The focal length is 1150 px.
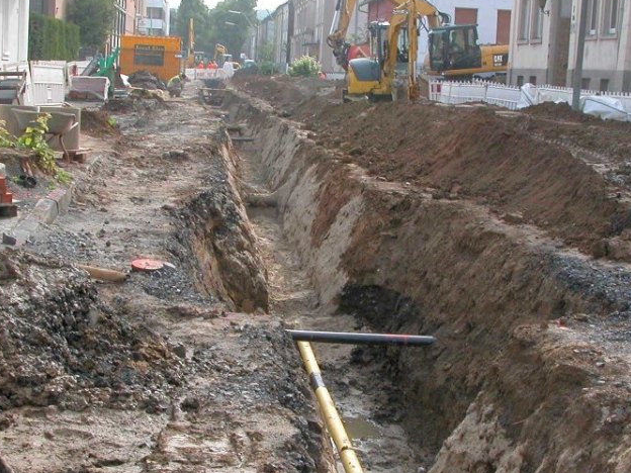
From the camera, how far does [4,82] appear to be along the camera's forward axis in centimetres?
2080

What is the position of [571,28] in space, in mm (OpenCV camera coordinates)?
(7482, -6064, 33956)

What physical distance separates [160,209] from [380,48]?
16308 mm

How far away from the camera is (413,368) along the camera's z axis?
11.8 meters

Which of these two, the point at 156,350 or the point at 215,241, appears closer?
the point at 156,350

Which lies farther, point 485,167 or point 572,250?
point 485,167

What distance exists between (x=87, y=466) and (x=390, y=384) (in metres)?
6.72

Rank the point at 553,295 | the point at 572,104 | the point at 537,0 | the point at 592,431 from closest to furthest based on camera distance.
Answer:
the point at 592,431 → the point at 553,295 → the point at 572,104 → the point at 537,0

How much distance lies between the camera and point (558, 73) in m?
35.3

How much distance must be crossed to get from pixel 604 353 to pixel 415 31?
20.1m

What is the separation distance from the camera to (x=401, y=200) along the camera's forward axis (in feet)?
51.9

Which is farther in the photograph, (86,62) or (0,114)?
(86,62)

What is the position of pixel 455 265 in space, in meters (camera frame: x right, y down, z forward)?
(1.55, 0.32, 12.79)

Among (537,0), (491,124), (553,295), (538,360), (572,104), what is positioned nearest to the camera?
(538,360)

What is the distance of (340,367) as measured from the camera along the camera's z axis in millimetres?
12880

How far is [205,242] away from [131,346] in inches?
290

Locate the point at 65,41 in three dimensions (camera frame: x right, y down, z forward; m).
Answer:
(-10.06, -7.82, 46.16)

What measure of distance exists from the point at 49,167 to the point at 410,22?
46.0ft

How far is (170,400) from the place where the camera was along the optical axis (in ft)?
22.7

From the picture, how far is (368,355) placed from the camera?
13.0 m

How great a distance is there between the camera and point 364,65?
1162 inches

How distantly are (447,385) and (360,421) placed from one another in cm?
110

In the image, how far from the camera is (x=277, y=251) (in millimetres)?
20490
